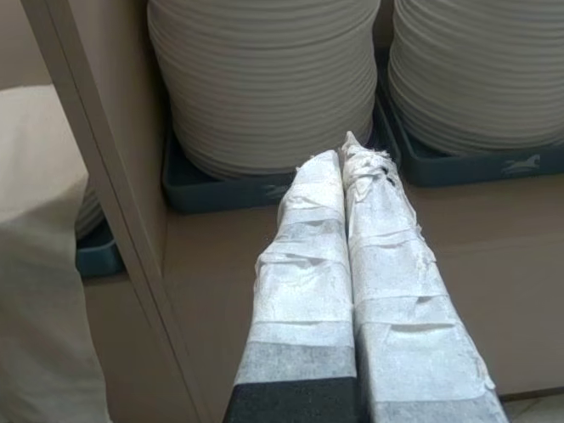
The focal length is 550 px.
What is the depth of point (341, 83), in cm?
55.6
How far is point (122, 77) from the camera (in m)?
0.47
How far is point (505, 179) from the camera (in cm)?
62.2
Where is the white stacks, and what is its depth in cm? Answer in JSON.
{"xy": [268, 31], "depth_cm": 48.7}
